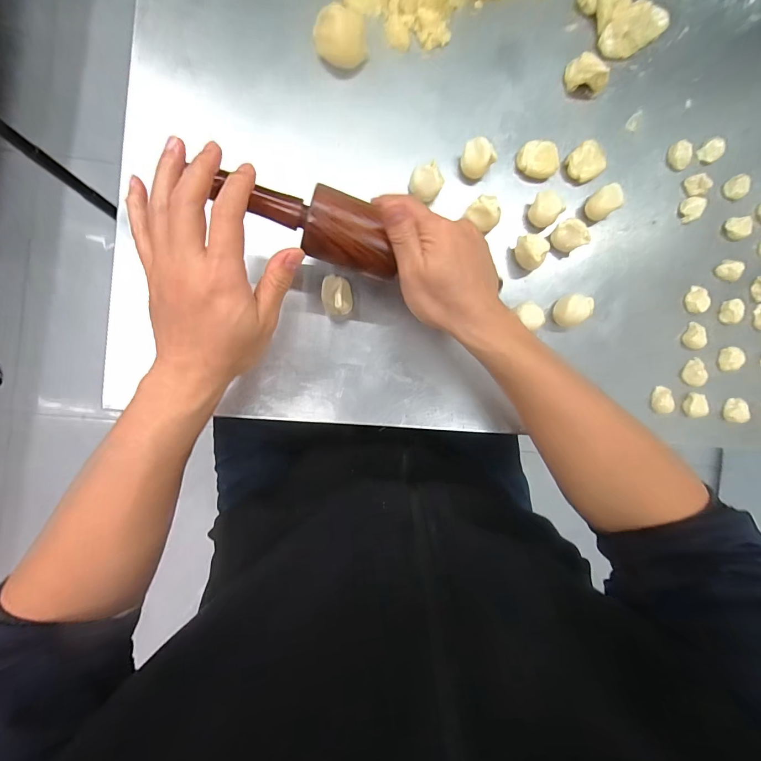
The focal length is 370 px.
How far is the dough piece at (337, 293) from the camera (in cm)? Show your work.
Opposite edges: (335, 274), (335, 318)
True span ~ 4.5 cm
Apparent span = 318 - 274 = 44 px
Distance = focal length * true span / apparent span = 370 * 4.5 / 44 = 37.8 cm
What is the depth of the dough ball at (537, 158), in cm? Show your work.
Opposite edges: (515, 161), (560, 161)
True span ~ 5.2 cm
Apparent span = 560 - 515 = 45 px
Distance = focal length * true span / apparent span = 370 * 5.2 / 45 = 42.8 cm
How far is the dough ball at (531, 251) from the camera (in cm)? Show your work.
Opposite edges: (530, 233), (530, 272)
True span ~ 4.2 cm
Apparent span = 272 - 233 = 39 px
Distance = focal length * true span / apparent span = 370 * 4.2 / 39 = 39.8 cm
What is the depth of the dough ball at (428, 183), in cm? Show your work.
Opposite edges: (437, 164), (415, 197)
True span ~ 4.2 cm
Apparent span = sqrt((437 - 415)**2 + (197 - 164)**2) = 40 px
Distance = focal length * true span / apparent span = 370 * 4.2 / 40 = 38.9 cm
